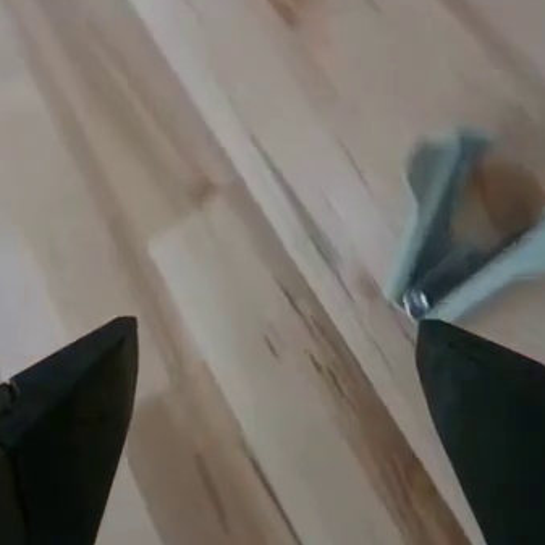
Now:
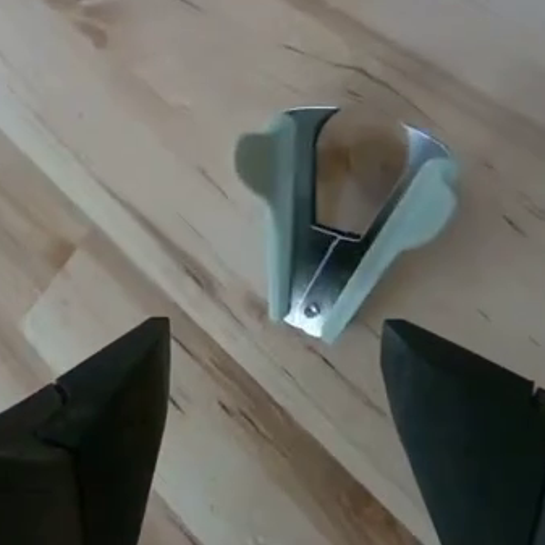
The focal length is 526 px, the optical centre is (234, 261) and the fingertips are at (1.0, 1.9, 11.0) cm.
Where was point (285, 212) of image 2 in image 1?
[427, 216]
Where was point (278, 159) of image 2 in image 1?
[437, 172]
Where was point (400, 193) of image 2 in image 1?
[530, 226]
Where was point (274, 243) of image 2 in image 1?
[409, 238]
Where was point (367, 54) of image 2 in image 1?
[529, 97]
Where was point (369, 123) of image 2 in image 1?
[513, 157]
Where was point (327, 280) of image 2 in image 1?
[441, 280]
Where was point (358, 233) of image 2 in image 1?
[481, 249]
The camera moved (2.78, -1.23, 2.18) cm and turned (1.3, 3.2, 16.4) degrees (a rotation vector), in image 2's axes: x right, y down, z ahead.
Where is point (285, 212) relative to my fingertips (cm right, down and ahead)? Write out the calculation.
Same point in image 1: (427, 216)
Lens distortion: small
With the camera's turn undone = (427, 216) rotated by (-1.3, -3.2, -16.4) degrees = (376, 181)
Shift in x = 376 - 285 = 91 px
Pixels from centre = 376 - 234 = 142 px
Depth = (focal length · move right - pixels from centre · move ahead) / shift = (526 · 2.78 - 142 · 2.18) / 91 = (1462.28 - 309.56) / 91 = 1152.72 / 91 = 12.7 cm
Right of the camera = (x - centre x) · depth / focal length = (285 - 234) · 12.7 / 526 = 1.2 cm
Down from the camera = (y - centre y) · depth / focal length = (212 - 261) · 12.7 / 526 = -1.2 cm
From the fingertips = (right, down, depth) - fingertips = (1.2, -1.2, 12.7) - (1.0, 1.9, 11.0) = (0.2, -3.1, 1.7) cm
Between the fingers? no
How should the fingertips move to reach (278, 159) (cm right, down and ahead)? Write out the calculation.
Same point in image 1: (437, 172)
Lens distortion: small
With the camera's turn undone = (437, 172) rotated by (-1.3, -3.2, -16.4) degrees = (373, 137)
Shift in x = 373 - 278 = 95 px
Pixels from centre = 373 - 234 = 139 px
Depth = (focal length · move right - pixels from centre · move ahead) / shift = (526 · 2.78 - 139 · 2.18) / 95 = (1462.28 - 303.02) / 95 = 1159.26 / 95 = 12.2 cm
Right of the camera = (x - centre x) · depth / focal length = (278 - 234) · 12.2 / 526 = 1.0 cm
Down from the camera = (y - centre y) · depth / focal length = (159 - 261) · 12.2 / 526 = -2.4 cm
From the fingertips = (right, down, depth) - fingertips = (1.0, -2.4, 12.2) - (1.0, 1.9, 11.0) = (0.0, -4.3, 1.2) cm
Between the fingers? no
